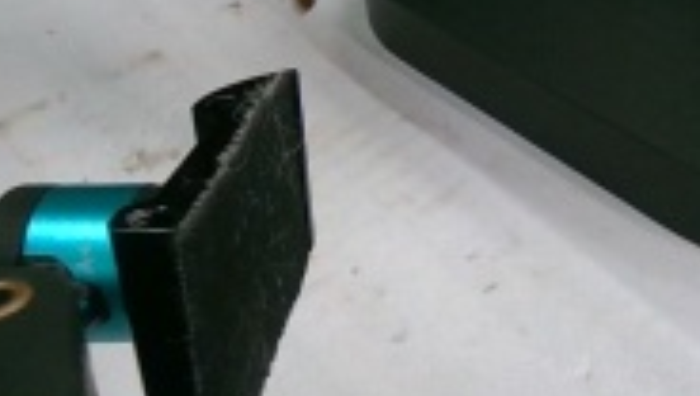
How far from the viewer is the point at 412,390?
23.4cm

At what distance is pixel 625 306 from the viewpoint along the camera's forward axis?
0.791ft

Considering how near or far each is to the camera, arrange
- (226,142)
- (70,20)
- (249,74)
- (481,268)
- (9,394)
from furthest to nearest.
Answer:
(70,20)
(249,74)
(481,268)
(226,142)
(9,394)

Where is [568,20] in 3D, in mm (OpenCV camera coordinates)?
(98, -80, 360)

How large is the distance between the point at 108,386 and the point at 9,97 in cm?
17.5

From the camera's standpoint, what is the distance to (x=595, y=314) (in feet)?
0.790

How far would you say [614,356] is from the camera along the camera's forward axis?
0.752 ft

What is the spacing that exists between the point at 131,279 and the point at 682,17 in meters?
0.331

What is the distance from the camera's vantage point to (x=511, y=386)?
22.8 centimetres

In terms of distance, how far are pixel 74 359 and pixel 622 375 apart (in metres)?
0.187

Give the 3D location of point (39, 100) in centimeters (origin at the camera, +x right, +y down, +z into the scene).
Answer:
(-12.9, -4.1, 37.4)

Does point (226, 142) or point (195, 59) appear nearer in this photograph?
point (226, 142)

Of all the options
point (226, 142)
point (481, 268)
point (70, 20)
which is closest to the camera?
point (226, 142)

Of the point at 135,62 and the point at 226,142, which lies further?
the point at 135,62

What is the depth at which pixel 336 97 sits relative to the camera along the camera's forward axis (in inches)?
13.53

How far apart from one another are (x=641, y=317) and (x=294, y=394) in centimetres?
10.3

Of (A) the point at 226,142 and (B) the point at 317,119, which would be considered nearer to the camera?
(A) the point at 226,142

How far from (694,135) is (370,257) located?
12.8 centimetres

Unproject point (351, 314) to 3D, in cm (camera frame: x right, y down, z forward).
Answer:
(0.2, 3.5, 25.8)

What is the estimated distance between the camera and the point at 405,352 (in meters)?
0.244

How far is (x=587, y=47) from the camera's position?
13.49 inches

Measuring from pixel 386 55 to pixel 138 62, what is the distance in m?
0.111

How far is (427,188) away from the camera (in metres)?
0.295
